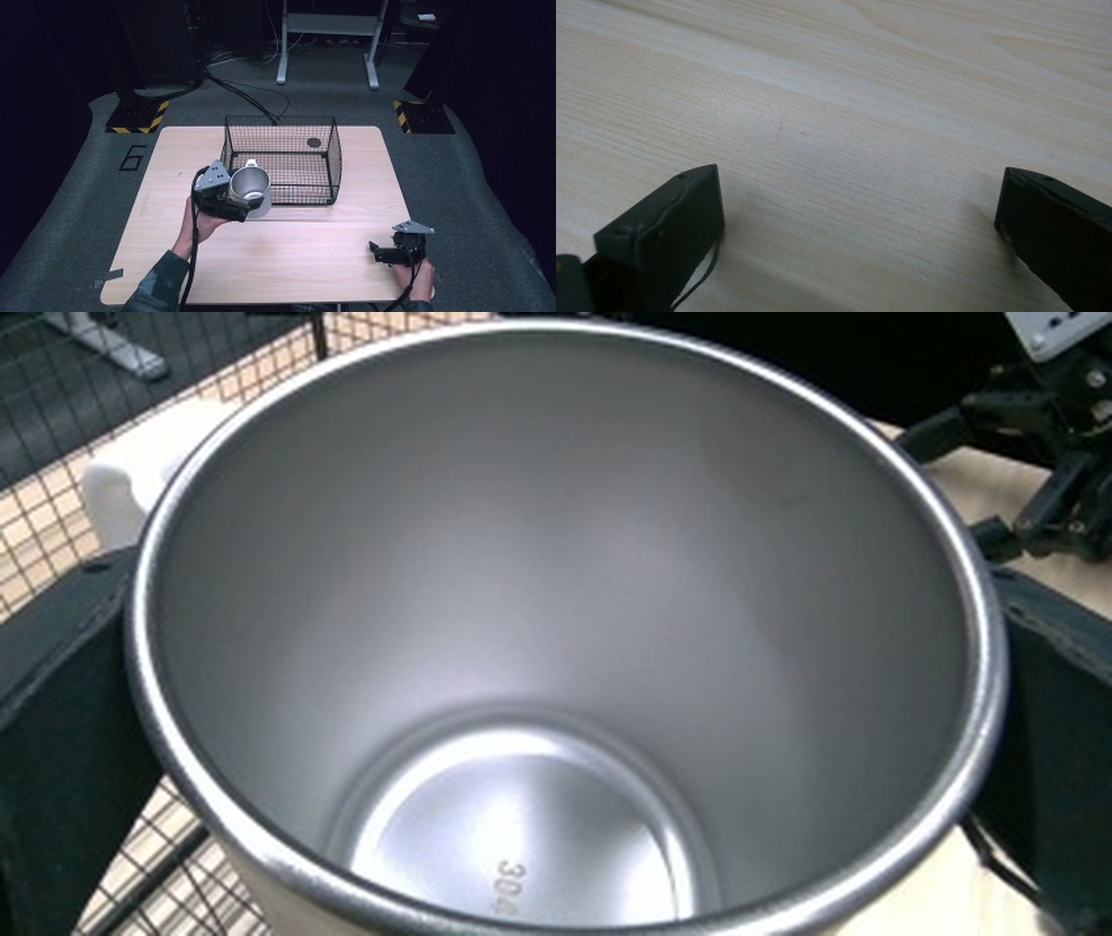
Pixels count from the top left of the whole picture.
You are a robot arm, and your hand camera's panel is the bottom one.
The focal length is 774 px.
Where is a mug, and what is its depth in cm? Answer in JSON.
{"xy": [569, 643], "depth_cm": 14.1}
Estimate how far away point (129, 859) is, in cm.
28.4
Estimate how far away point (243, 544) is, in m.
0.099
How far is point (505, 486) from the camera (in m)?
0.129
